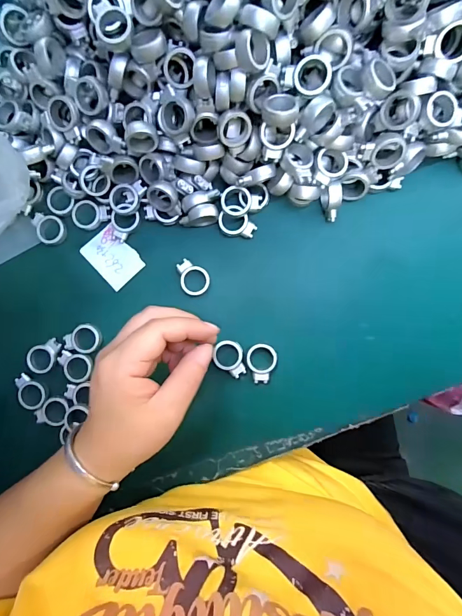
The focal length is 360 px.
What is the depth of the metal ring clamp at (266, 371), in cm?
31.9
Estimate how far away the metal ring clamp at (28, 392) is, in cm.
33.2
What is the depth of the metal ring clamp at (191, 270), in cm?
32.2
